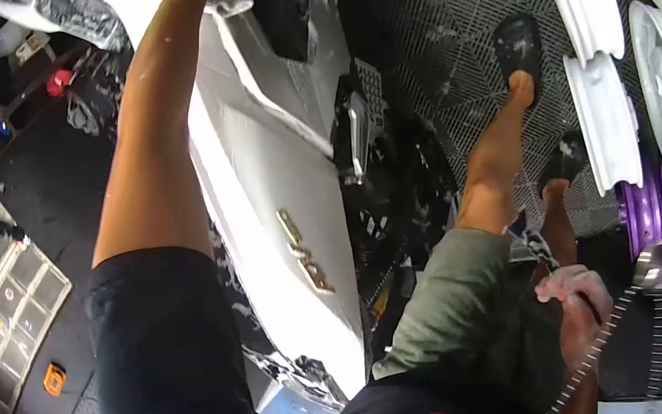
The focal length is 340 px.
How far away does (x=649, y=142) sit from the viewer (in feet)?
2.23

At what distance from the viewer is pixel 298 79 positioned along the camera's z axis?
0.48 metres

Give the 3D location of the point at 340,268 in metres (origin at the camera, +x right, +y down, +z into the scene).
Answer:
(0.013, 0.091, 0.501)

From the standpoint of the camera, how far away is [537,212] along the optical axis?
1.13 m

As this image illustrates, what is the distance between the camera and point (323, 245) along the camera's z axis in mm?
489

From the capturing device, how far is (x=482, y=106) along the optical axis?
94.6 centimetres

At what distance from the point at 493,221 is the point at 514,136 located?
29.4 centimetres

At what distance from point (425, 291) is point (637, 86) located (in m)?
0.86

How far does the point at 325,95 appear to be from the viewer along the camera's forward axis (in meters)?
0.51

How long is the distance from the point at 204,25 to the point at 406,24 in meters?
0.61

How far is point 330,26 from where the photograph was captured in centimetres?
54.9

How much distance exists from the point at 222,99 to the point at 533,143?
0.96 meters

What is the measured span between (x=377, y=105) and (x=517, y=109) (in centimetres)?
35.1

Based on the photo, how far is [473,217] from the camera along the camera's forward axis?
498 mm

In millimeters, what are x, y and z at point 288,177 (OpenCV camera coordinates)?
(-60, -41, 473)

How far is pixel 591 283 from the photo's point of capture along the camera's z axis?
0.982ft

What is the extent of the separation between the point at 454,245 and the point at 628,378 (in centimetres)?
87.1

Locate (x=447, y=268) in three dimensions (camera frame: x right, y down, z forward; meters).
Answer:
(0.171, 0.095, 0.480)
